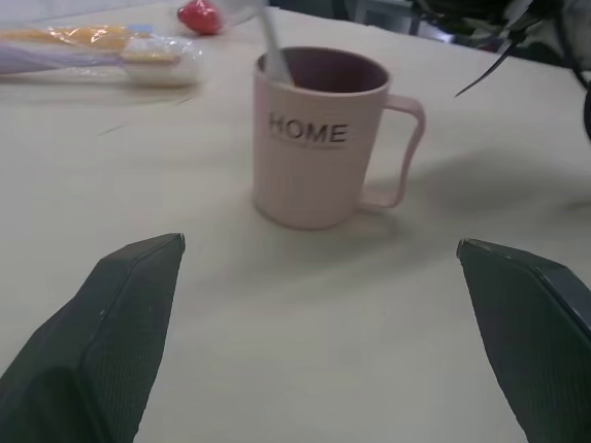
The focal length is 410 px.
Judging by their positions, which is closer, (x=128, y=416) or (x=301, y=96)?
(x=128, y=416)

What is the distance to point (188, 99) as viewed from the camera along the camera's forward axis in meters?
0.420

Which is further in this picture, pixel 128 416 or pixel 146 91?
pixel 146 91

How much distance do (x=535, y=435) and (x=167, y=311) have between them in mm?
75

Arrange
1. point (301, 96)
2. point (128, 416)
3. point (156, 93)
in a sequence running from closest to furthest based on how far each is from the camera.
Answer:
point (128, 416)
point (301, 96)
point (156, 93)

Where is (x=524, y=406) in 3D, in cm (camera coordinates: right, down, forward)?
(4.2, 3.4, 7.4)

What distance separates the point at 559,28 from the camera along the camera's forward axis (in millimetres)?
276

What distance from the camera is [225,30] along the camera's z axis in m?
0.667

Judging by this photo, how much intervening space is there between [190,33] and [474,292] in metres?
0.667

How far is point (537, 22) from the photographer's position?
279mm

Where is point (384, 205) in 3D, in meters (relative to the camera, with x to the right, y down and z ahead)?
(0.065, -0.012, 0.297)

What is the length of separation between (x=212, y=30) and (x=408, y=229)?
0.514 m

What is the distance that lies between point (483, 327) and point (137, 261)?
0.074m

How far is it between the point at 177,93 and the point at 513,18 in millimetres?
315

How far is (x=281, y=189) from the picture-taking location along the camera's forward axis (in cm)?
25.8

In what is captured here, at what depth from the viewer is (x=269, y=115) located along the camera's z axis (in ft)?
0.761

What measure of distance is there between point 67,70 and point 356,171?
1.150ft

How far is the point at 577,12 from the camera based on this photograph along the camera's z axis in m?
0.267

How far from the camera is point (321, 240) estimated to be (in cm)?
26.5

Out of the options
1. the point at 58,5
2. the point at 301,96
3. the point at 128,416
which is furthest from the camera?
the point at 58,5

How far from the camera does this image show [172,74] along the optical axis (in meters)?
0.423

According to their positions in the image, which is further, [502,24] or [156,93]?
[156,93]

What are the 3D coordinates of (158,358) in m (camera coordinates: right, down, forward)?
(-0.028, 0.028, 0.082)
